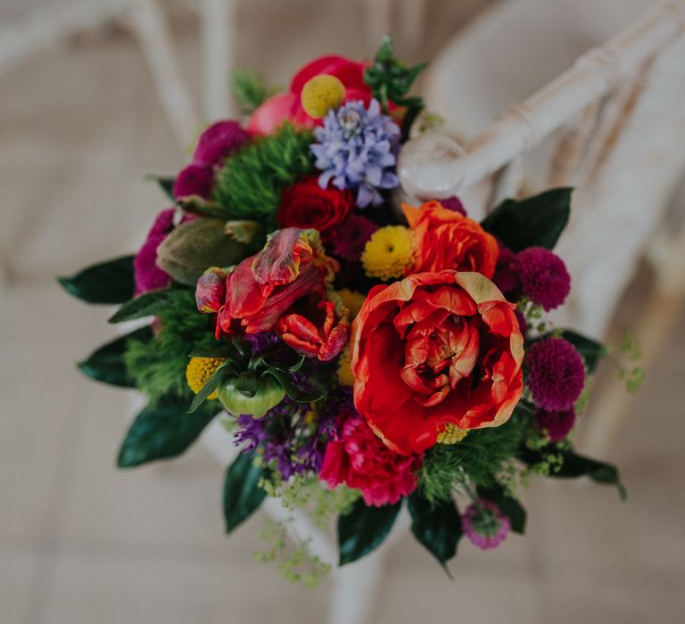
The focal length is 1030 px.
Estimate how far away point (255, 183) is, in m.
0.526
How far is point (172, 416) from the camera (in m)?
0.580
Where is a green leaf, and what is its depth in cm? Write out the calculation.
Location: (577, 467)
Edge pixels: (520, 451), (623, 484)
Size in pixels = sqrt((623 - 520)^2 + (484 - 451)^2) = 108 px
True size: about 6.0 cm
Depth = focal length * true size / size in pixels = 1030 * 6.0 / 108 = 57.2 cm
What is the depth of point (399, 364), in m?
0.460
